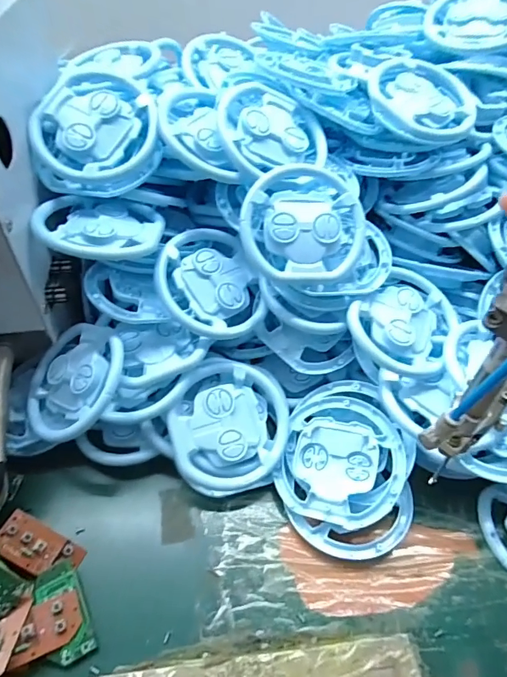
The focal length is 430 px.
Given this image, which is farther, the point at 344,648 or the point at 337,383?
the point at 337,383

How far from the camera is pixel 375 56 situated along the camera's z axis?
0.432 meters

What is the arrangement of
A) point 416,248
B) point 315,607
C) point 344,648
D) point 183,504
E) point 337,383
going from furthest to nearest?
point 416,248
point 337,383
point 183,504
point 315,607
point 344,648

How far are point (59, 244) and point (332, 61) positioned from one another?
35.2cm

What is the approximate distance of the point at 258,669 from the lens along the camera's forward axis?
262 millimetres

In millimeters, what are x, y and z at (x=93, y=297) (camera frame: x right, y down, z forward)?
(-131, -33, 348)

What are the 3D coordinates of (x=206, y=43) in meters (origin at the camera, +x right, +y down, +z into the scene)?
(-0.047, -0.292, 0.424)

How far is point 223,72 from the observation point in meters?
0.424

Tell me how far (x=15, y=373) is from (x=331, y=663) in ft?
1.126

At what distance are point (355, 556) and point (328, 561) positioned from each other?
0.021 meters

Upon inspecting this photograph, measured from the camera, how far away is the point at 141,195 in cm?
39.1

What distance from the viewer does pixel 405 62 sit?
41.6 centimetres

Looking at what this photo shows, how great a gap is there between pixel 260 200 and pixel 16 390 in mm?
276

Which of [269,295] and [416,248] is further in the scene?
[416,248]

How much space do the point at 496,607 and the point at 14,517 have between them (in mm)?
358

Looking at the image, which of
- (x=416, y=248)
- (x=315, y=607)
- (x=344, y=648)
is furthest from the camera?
(x=416, y=248)

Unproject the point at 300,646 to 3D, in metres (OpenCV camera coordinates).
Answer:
(0.030, 0.195, 0.271)

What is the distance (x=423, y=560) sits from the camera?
1.090ft

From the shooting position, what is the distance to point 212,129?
0.366 meters

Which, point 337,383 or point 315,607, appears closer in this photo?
point 315,607

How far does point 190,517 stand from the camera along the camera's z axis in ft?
1.125

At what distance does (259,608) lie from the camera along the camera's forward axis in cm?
30.4

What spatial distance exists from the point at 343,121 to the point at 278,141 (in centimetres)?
6.9
